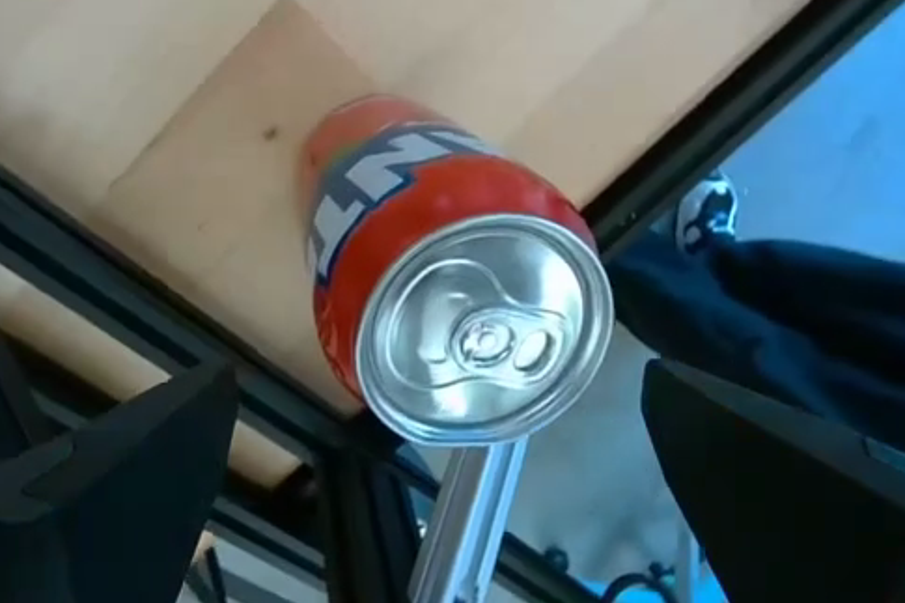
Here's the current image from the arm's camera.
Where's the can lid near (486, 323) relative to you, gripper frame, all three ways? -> right: 11 mm, then up: 5 mm, then forward: 15 mm
